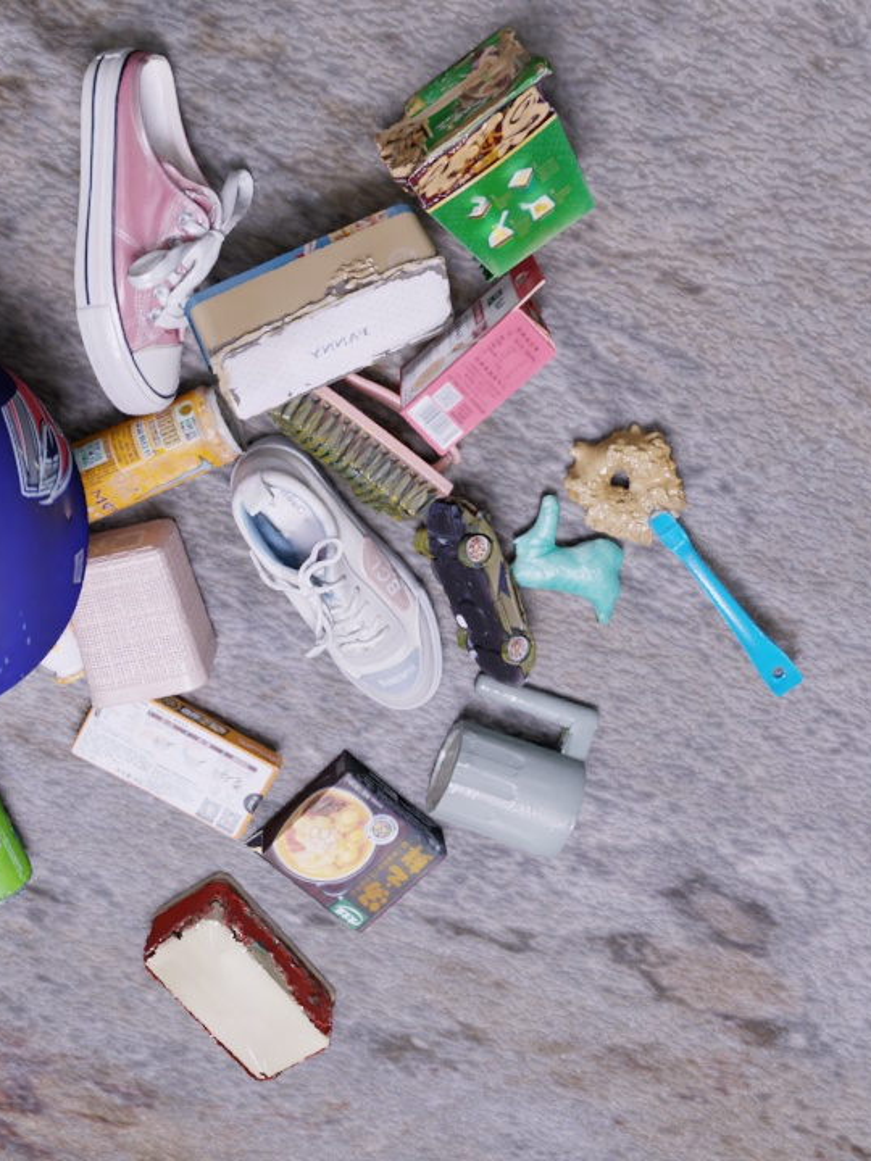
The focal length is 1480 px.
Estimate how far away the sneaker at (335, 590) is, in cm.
108.7
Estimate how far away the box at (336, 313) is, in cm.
98.7
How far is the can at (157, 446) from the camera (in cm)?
106.5
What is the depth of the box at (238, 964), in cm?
124.0
